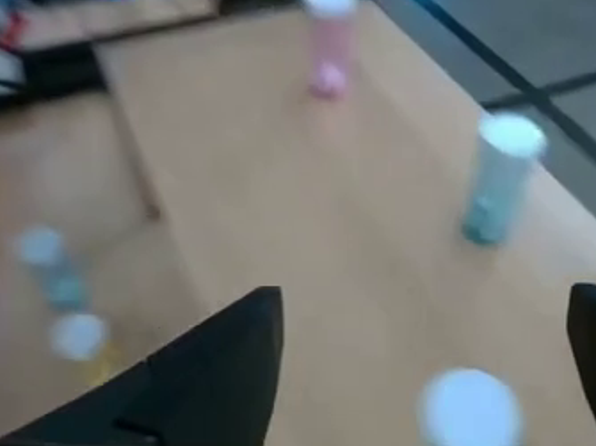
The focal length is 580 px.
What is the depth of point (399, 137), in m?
0.33
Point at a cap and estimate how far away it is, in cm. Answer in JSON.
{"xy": [77, 329], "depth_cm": 33.2}
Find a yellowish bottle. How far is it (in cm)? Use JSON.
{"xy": [468, 402], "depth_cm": 16.1}
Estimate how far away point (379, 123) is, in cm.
34.0
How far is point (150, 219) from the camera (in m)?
0.47
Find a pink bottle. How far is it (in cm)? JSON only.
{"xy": [330, 2], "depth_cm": 31.2}
